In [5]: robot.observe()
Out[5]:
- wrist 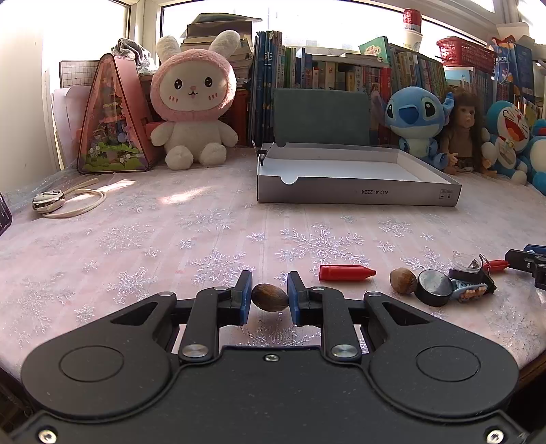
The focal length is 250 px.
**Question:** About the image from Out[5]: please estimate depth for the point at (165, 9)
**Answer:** 611 mm

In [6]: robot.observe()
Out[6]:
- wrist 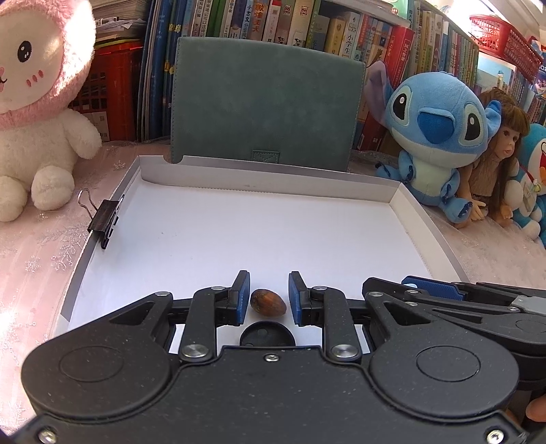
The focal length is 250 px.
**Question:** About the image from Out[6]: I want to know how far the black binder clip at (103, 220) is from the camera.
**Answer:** 151 mm

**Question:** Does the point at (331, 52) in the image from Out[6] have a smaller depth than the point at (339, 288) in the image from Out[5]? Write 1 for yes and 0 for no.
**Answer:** 0

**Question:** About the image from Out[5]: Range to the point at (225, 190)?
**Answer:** 346 mm

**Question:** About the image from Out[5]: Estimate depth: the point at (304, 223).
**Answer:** 269 mm

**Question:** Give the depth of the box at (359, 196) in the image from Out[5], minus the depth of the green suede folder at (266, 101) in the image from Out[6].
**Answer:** 52 mm

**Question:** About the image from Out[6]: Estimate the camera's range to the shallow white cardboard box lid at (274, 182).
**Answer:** 260 mm

